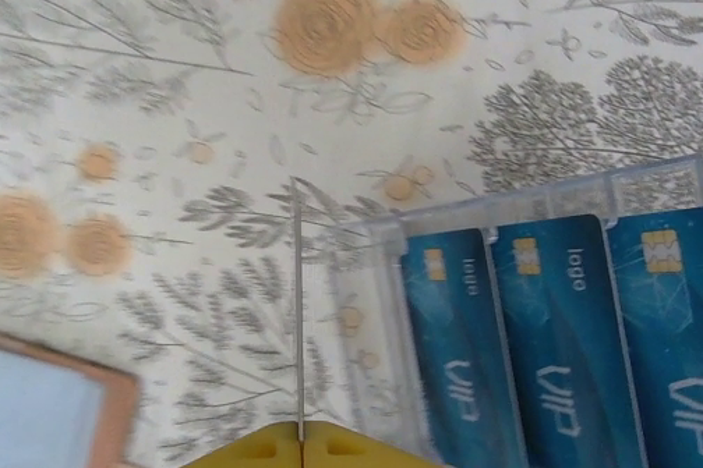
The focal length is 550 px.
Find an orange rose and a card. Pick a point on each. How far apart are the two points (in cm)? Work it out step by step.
Orange rose: at (325, 16), depth ≈ 23.8 cm
Card: at (555, 280), depth ≈ 15.4 cm
Difference across the image ≈ 12.6 cm
Depth difference = 23.8 - 15.4 = 8.4 cm
Total distance = √(difference across the image² + depth difference²) = √(12.6² + 8.4²) = 15.1 cm
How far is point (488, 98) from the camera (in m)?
0.231
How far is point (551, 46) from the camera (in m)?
0.228
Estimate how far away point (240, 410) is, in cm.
24.6
